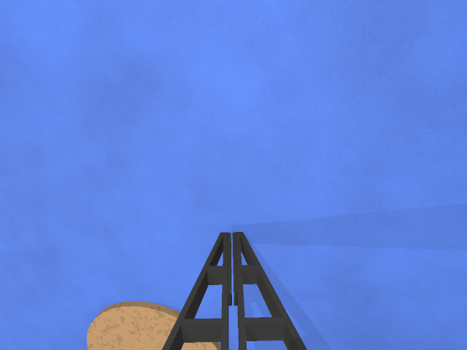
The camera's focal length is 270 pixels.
(1) How much further along its pointing direction must the tool tip go to reach the level of point 145,33?
Solution: Estimated 0.02 metres.
(2) Work out how the tool tip must move in its own frame to touch point 217,126.
Solution: Move 0.01 metres left, 0.05 metres up and 0.01 metres forward.
(3) The distance from the gripper fingertips to point 152,74 is what?
Solution: That's about 0.08 metres.
(4) Right or left: which way to slide the gripper toward point 145,33?
Solution: Pretty sure it's left.
